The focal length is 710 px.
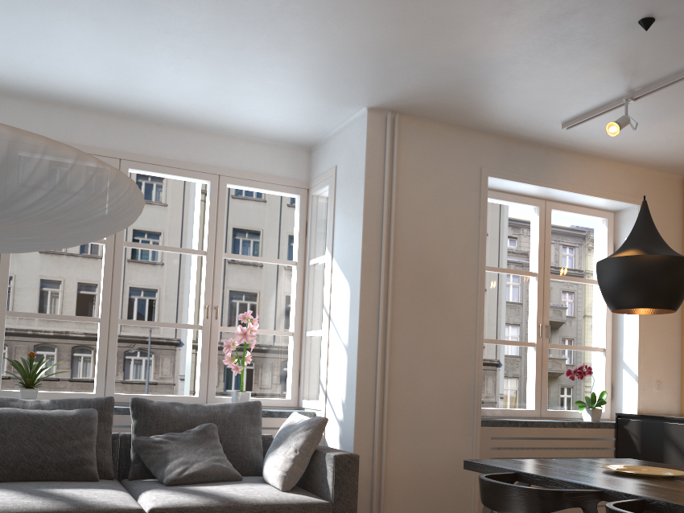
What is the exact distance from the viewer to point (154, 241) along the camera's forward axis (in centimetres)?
5749

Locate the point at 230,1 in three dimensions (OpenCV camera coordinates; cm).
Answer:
(-52, -119, 348)

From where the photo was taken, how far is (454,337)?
4731 mm

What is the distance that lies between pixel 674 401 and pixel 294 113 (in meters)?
3.65

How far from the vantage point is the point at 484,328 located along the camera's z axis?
5204 centimetres

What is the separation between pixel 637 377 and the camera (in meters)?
5.36

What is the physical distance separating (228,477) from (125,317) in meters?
54.9

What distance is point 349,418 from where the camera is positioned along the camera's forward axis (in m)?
4.41

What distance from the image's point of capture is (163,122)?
200 inches

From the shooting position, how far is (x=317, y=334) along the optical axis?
5.03 meters

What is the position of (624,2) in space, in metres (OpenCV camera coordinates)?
(1.27, -1.13, 3.35)

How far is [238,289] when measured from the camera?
181 feet

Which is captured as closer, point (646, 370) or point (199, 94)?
point (199, 94)

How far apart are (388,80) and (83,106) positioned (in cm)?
208

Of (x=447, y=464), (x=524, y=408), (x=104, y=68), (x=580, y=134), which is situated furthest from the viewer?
(x=524, y=408)

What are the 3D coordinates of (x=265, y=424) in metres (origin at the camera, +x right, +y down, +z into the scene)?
(-0.52, 1.14, 4.75)

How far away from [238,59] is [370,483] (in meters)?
2.62

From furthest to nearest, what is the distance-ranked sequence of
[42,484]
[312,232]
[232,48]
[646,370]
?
[312,232], [646,370], [232,48], [42,484]

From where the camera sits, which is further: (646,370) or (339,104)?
(646,370)

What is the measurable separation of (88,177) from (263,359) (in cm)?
5284

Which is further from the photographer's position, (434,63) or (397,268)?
(397,268)

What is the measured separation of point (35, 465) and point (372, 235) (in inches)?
93.3

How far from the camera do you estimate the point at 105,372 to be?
15.3ft
